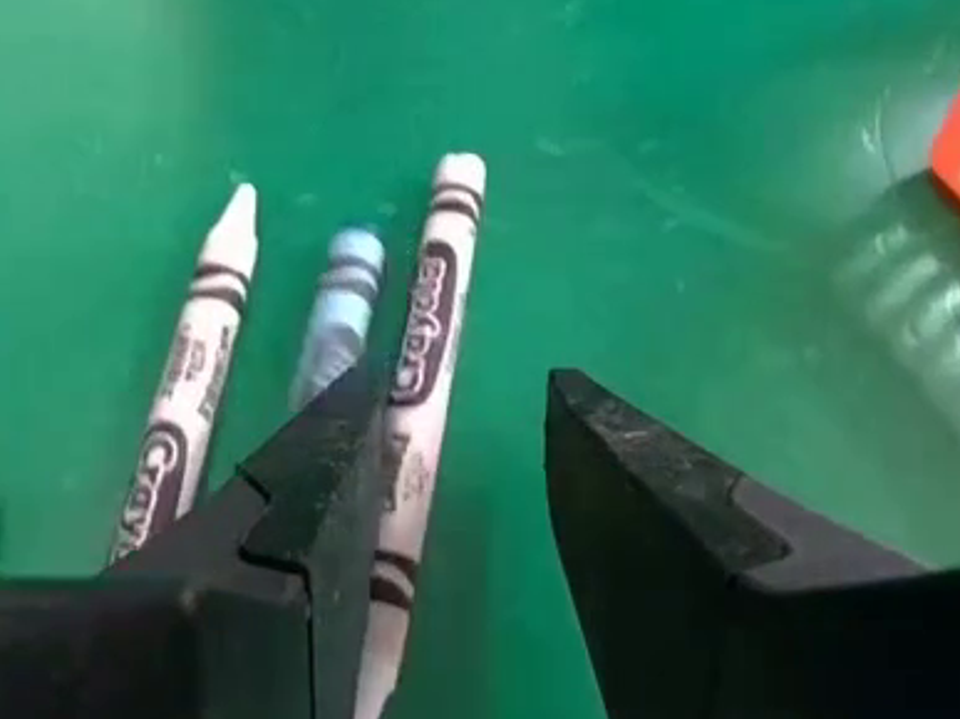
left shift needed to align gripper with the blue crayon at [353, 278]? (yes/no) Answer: Yes
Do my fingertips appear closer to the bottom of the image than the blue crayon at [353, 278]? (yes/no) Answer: Yes
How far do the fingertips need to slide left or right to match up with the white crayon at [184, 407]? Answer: 40 millimeters left
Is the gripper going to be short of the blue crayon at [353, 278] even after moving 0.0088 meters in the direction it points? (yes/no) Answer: Yes
